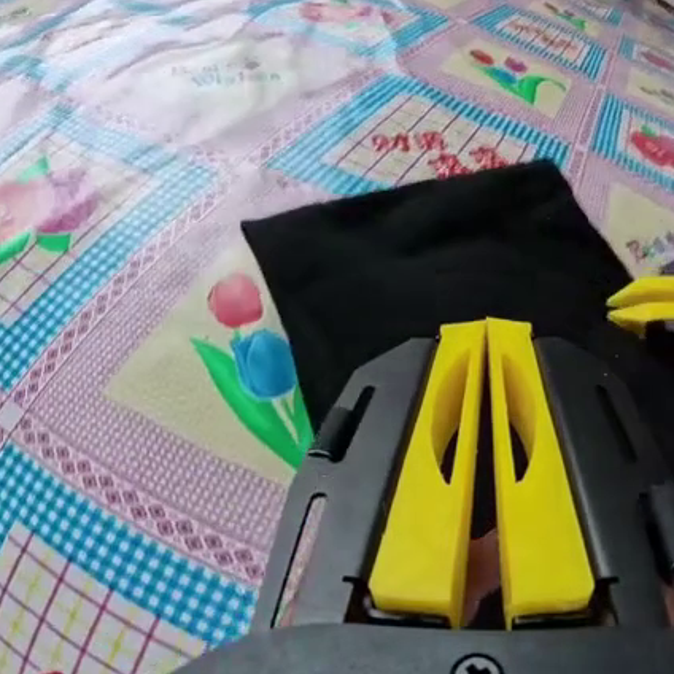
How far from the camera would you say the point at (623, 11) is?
89.5 centimeters
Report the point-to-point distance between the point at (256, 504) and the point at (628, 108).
70.9 centimeters
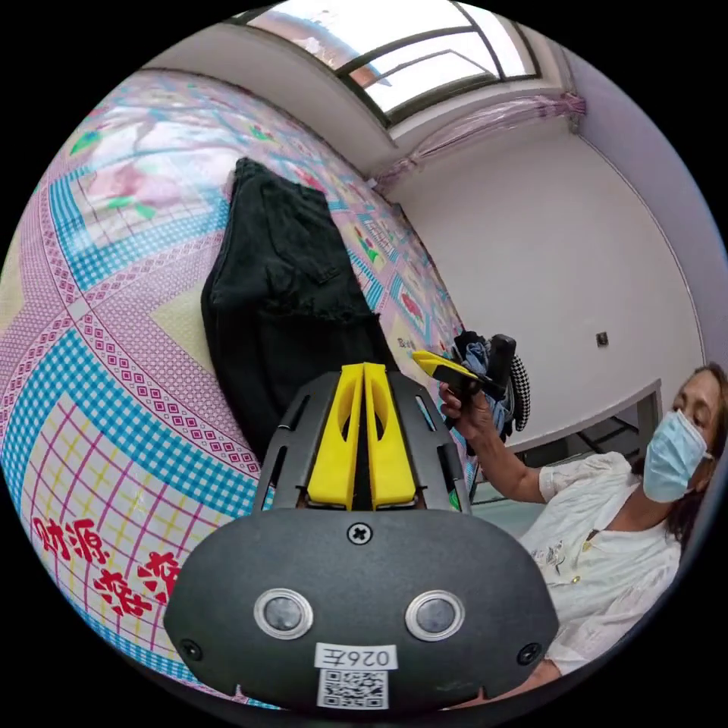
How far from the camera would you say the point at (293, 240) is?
27.1 centimeters
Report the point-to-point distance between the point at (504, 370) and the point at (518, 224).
153.2 centimeters
